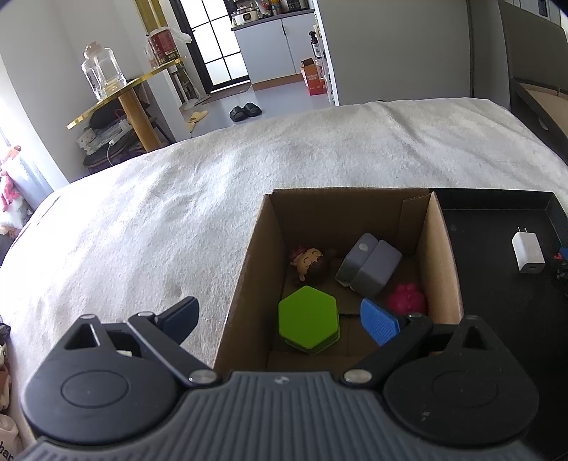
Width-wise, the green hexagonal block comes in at 4.5 centimetres.
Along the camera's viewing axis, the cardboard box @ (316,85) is 183.1 centimetres out.
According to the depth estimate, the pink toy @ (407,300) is 18.8 centimetres from the camera.
